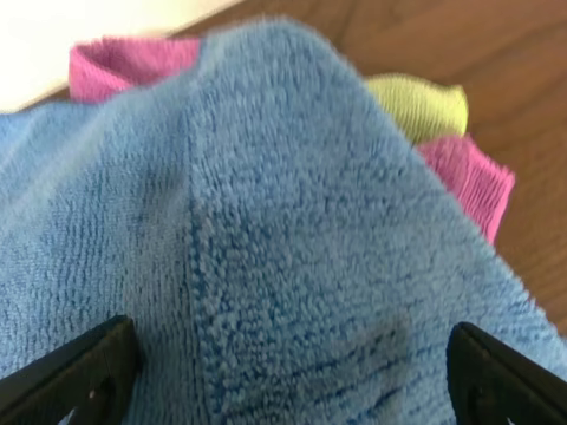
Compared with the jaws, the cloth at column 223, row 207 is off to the left.
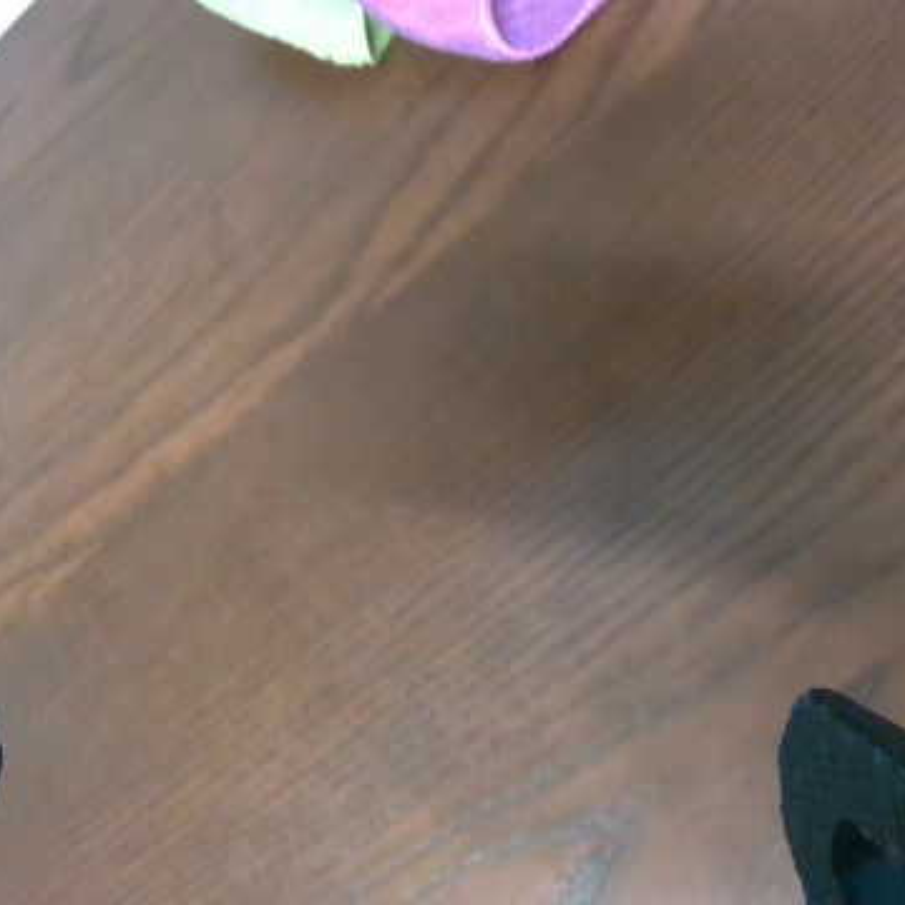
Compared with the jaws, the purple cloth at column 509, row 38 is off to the right.
